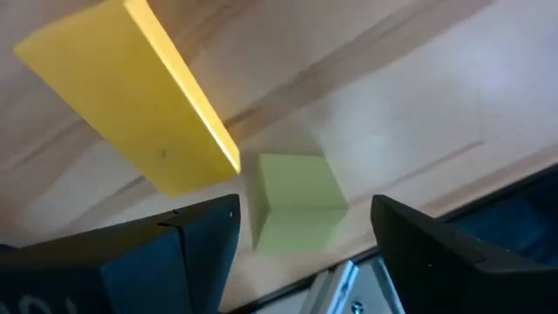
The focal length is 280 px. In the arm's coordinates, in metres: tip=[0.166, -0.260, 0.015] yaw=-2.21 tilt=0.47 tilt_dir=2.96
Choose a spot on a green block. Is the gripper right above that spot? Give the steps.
Green block: at (294, 202)
Spot straight below the gripper: (307, 209)
Offset right in the picture ≈ -0.008 m
Offset up in the picture ≈ 0.015 m
Picture right, in the arm's axes = (cos(yaw), sin(yaw)) = (cos(-2.21), sin(-2.21)) = (-0.597, -0.803)
Picture up, in the arm's axes = (-sin(yaw), cos(yaw)) = (0.803, -0.597)
Move = offset right × picture right + offset up × picture up = -0.008 × (-0.597, -0.803) + 0.015 × (0.803, -0.597) = (0.017, -0.003) m
Goal = tip + move = (0.166, -0.260) + (0.017, -0.003) = (0.183, -0.263) m
Distance to move = √(0.017² + (-0.003)²) = 0.017 m
Lined up (within 0.02 m)? 0.017 < 0.02, so yes
